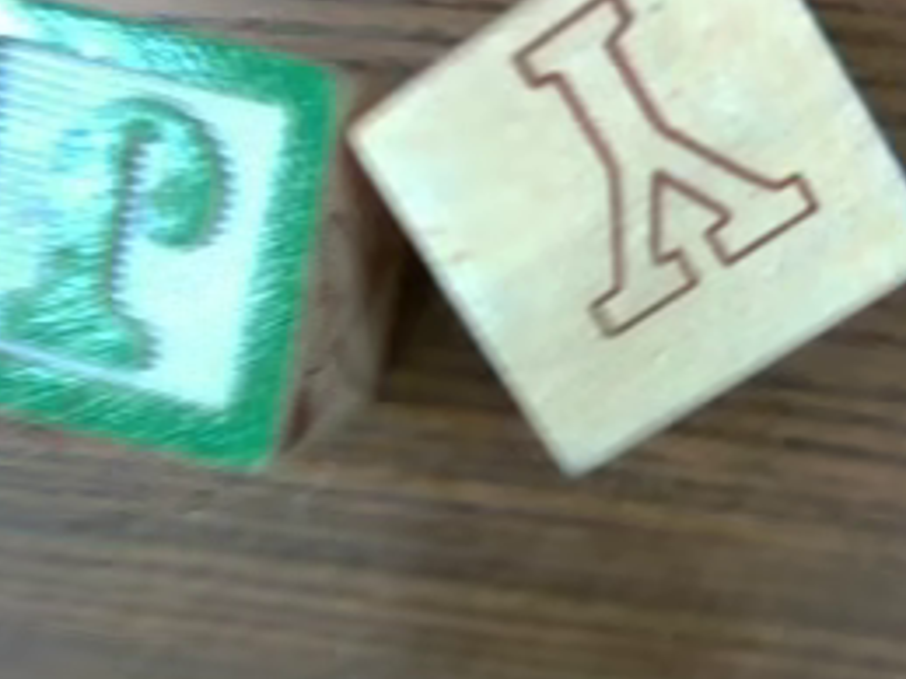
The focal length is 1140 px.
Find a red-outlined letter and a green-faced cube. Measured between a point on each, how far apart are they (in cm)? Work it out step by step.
Red-outlined letter: at (666, 169), depth: about 7.6 cm
Green-faced cube: at (152, 260), depth: about 8.1 cm
Gap across the image: about 3.7 cm
Depth gap = 8.1 - 7.6 = 0.5 cm
Distance = sqrt(gap across the image^2 + depth gap^2) = sqrt(3.7^2 + 0.5^2) = 3.7 cm
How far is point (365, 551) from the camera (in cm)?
11.6
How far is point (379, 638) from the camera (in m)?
0.118
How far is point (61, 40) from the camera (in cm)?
7.9
